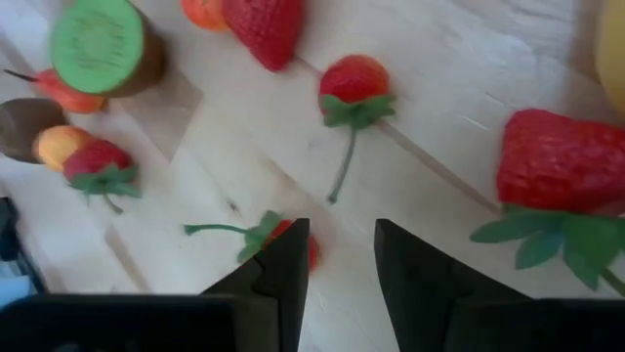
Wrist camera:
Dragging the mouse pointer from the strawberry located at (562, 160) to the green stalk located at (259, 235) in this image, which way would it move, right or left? Left.
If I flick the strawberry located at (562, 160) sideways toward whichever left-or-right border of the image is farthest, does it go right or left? Left.
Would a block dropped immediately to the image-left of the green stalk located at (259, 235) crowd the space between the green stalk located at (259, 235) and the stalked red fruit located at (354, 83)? No.
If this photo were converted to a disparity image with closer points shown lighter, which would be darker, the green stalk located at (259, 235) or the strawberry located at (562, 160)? The green stalk.
